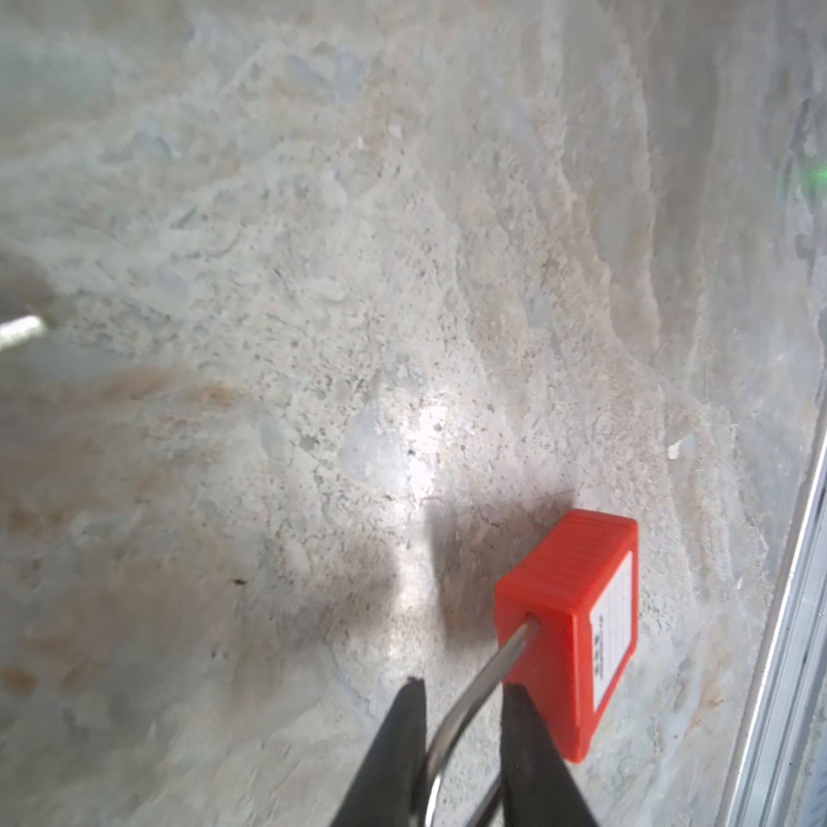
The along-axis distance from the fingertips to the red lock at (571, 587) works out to 17 mm.
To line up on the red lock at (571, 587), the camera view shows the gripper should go up.
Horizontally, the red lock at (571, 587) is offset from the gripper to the right.
